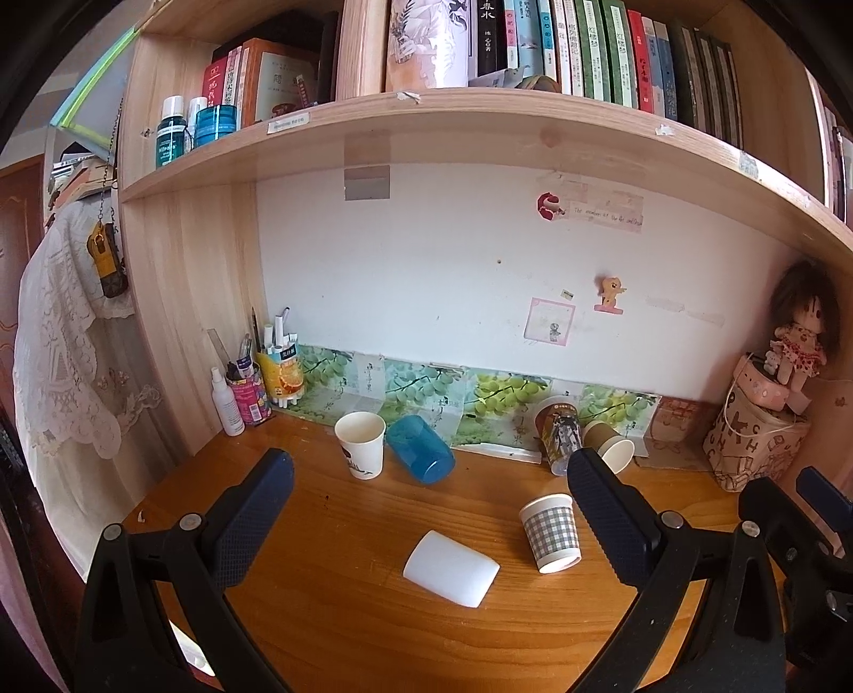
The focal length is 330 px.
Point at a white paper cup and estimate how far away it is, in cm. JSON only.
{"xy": [360, 432], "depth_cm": 46.7}
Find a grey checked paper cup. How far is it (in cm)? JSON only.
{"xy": [546, 518], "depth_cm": 34.2}
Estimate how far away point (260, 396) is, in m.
0.559
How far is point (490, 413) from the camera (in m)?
0.600
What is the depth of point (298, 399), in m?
0.635
